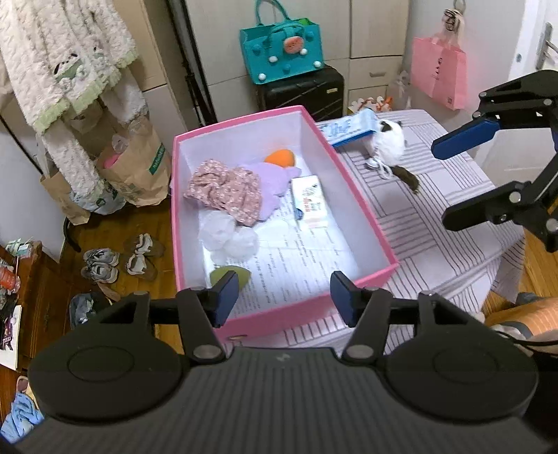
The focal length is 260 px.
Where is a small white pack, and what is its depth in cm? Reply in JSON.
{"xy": [310, 201], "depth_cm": 37.5}
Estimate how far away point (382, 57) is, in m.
1.093
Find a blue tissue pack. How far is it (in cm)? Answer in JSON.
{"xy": [352, 129], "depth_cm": 41.8}
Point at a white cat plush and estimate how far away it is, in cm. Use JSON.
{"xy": [389, 143], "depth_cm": 39.8}
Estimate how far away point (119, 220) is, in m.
1.258
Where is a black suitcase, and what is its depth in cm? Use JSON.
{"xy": [303, 91], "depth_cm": 91.8}
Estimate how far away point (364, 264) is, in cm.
30.1
